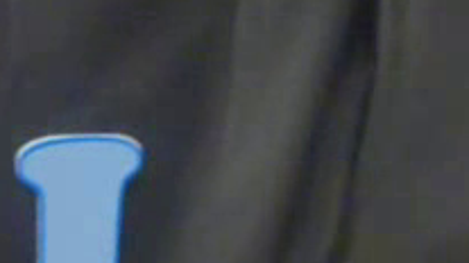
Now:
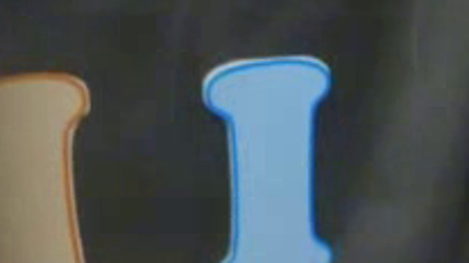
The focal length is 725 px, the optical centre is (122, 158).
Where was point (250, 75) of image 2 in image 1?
[64, 150]
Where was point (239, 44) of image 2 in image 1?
[56, 118]
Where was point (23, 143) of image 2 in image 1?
out of view
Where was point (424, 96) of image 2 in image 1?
[233, 176]
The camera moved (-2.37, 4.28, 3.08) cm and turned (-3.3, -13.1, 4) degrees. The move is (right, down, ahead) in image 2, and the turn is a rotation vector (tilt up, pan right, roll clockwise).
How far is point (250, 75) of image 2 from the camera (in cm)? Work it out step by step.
Same point in image 1: (64, 150)
Lens distortion: too large to triangulate
Depth by eye: about 79.4 cm
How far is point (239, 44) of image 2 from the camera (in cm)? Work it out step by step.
Same point in image 1: (56, 118)
Lens distortion: too large to triangulate
Depth by eye: about 79.4 cm
